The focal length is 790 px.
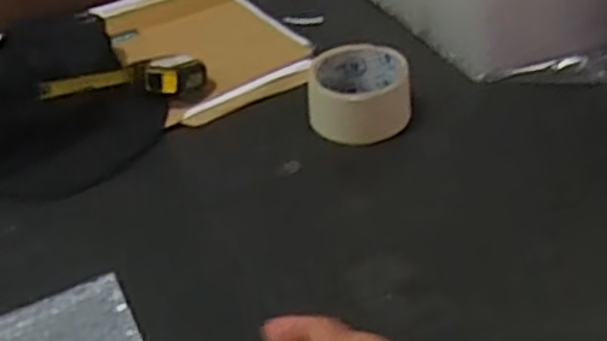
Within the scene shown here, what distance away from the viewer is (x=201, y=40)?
2.710 feet

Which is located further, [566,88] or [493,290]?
[566,88]

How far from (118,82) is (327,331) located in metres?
0.39

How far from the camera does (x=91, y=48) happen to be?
737 mm

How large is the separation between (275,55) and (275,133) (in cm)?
12.7

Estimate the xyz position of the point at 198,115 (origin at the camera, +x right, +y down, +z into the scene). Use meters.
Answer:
(-0.093, -0.049, 0.709)

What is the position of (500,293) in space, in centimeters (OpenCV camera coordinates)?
(12.8, 8.0, 51.0)

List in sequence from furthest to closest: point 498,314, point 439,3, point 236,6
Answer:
point 236,6, point 439,3, point 498,314

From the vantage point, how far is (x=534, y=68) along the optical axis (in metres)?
0.71

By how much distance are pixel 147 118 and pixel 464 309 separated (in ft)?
1.12

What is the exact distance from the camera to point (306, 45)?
0.79m

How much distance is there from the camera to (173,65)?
710 millimetres

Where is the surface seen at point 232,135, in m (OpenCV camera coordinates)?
(-0.062, -0.031, 0.697)

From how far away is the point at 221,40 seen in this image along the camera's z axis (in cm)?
82.4

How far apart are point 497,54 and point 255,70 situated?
0.23 metres

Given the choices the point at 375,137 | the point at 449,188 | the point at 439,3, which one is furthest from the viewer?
the point at 439,3

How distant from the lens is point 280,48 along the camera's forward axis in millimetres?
796

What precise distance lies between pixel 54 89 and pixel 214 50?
19.7 cm

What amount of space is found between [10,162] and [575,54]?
496 mm

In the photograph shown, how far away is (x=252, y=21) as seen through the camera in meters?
0.85

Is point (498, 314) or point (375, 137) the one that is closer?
point (498, 314)

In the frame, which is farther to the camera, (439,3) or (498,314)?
(439,3)

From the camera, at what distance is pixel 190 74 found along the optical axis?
72.3 centimetres
